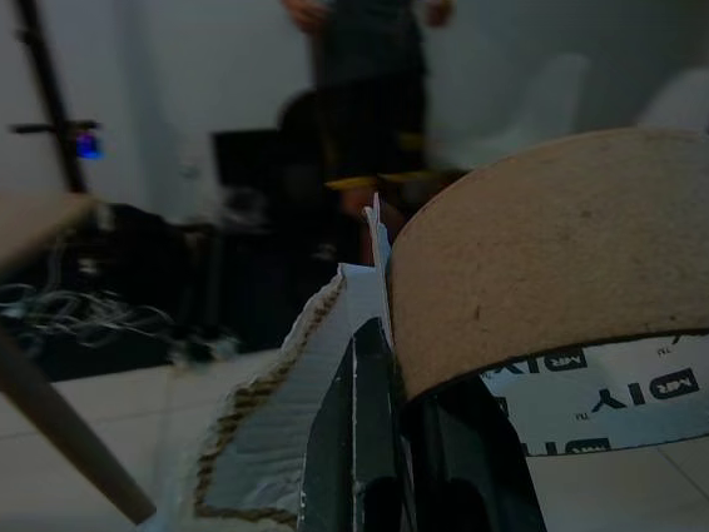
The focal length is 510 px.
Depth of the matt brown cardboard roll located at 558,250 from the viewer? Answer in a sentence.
In camera coordinates, the matt brown cardboard roll located at 558,250 has a depth of 6.5 cm.
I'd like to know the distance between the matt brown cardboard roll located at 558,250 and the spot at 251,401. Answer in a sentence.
The distance of the matt brown cardboard roll located at 558,250 from the spot at 251,401 is about 7.4 cm.
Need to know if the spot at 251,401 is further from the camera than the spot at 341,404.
Yep
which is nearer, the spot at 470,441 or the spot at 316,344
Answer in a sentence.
Of the spot at 470,441 and the spot at 316,344, the camera is closer to the spot at 470,441.
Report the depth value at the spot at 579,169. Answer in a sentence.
The camera is separated from the spot at 579,169 by 7.2 cm.
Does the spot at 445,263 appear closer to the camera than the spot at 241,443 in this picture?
Yep
